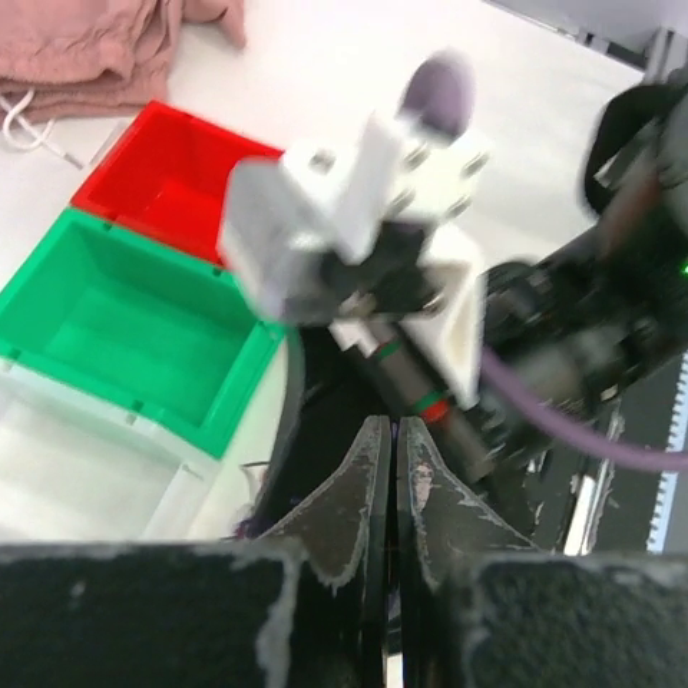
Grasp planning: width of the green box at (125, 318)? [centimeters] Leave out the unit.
11.7
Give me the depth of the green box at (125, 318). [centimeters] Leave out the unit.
50.8
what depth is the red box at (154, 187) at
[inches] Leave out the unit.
21.5
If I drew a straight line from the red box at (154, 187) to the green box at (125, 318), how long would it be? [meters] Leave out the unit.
0.124
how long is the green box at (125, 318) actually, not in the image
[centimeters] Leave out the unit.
18.3
